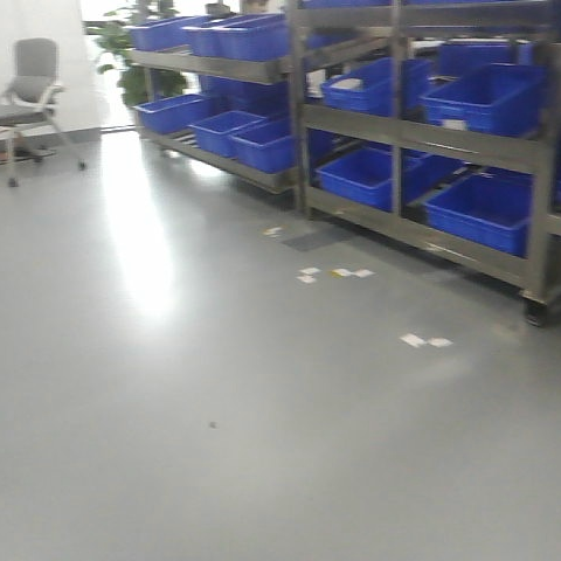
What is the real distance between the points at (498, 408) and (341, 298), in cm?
79.8
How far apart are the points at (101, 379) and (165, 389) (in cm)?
20.0
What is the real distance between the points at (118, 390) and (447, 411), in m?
0.918
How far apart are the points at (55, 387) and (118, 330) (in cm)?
35.8
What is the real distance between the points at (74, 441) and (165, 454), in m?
0.252
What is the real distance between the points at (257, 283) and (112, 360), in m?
0.638
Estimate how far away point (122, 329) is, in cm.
200.0
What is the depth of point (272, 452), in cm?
141.0
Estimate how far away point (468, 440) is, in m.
1.422
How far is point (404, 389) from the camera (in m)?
1.626
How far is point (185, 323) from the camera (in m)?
2.006
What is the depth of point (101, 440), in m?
1.453
